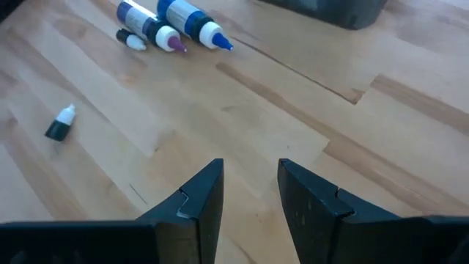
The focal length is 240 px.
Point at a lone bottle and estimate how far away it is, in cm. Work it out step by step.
Position in the image: (61, 124)
Opposite edges: (52, 139), (74, 106)
Apparent span = sqrt((74 - 52)^2 + (139 - 106)^2) = 40 px
Real span: about 4.9 cm
Depth = focal length * real span / apparent span = 240 * 4.9 / 40 = 29.4 cm
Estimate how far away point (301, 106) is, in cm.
25.0
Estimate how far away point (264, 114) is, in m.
0.26
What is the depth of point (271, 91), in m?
0.26
